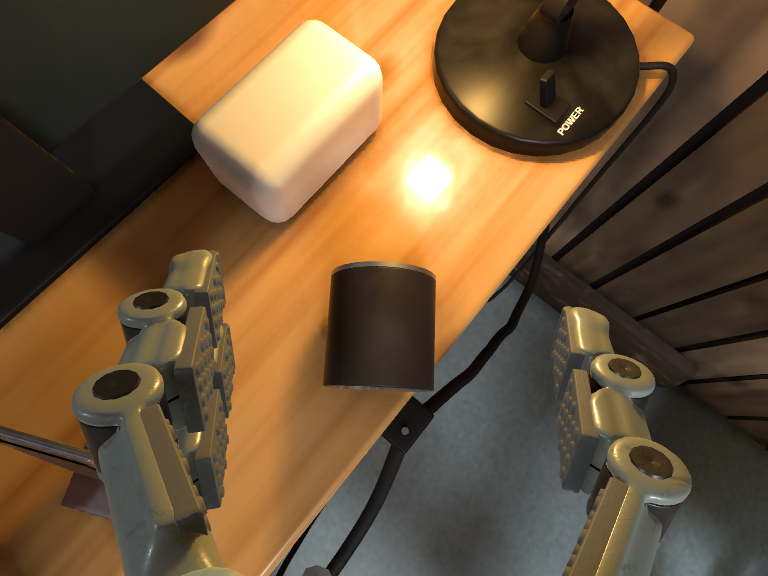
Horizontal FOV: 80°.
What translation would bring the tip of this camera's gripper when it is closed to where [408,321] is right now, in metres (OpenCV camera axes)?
(0.012, 0.008, 0.122)

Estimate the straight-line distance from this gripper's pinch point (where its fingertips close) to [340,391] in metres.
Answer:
0.191

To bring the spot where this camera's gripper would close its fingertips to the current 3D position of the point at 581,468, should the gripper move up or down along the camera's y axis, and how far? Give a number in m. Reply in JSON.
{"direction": "down", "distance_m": 0.028}

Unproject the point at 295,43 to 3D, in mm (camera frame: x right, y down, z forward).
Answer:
(-60, -165, 310)

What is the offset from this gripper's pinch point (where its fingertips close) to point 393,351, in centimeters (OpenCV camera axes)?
(0.3, 2.4, 11.4)

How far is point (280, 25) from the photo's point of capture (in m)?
0.400

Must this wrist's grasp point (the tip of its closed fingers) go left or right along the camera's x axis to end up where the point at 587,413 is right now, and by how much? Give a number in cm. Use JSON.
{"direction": "right", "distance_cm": 4.3}

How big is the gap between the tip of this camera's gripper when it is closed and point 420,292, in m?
0.133

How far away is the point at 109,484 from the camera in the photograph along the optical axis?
0.073 metres

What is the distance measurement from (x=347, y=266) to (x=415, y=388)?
0.273 feet

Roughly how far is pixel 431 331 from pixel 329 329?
6.3 cm

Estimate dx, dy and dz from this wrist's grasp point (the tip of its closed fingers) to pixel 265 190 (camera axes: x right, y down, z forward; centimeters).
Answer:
(-7.9, -7.4, 14.8)

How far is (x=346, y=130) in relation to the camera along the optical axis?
32.1 centimetres

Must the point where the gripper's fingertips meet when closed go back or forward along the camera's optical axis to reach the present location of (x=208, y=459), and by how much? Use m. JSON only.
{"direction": "back", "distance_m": 0.042}

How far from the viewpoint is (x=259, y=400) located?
321 mm

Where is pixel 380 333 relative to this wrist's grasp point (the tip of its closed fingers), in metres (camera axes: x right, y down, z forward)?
(-0.005, 0.014, 0.116)

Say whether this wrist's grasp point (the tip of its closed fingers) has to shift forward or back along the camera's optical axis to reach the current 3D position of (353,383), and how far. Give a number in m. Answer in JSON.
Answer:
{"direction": "forward", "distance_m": 0.112}

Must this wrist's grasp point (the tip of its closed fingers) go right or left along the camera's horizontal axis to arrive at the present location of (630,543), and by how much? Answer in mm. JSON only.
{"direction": "right", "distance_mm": 39}

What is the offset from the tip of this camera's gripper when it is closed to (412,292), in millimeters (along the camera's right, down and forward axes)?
(14, -9, 127)

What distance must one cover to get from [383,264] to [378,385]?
70mm
